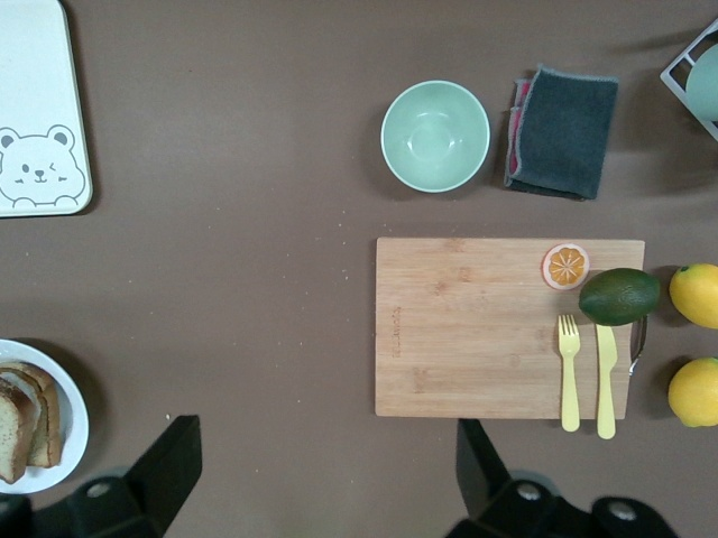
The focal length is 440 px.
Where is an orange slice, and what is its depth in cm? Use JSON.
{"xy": [564, 268], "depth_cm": 53.0}
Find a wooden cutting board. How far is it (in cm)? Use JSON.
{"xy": [467, 307], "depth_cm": 54.8}
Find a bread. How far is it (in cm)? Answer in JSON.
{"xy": [18, 415], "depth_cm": 53.4}
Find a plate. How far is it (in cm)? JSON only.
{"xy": [38, 479], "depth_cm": 60.2}
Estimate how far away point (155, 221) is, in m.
0.562
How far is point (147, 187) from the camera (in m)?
0.555
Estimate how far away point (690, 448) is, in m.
0.579
